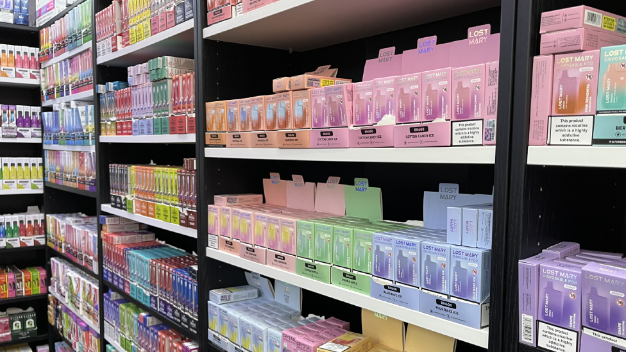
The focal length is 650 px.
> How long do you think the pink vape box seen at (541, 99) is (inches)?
3.6 in.
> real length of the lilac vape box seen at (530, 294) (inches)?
3.6 in.
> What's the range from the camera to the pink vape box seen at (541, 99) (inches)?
26.1 in.
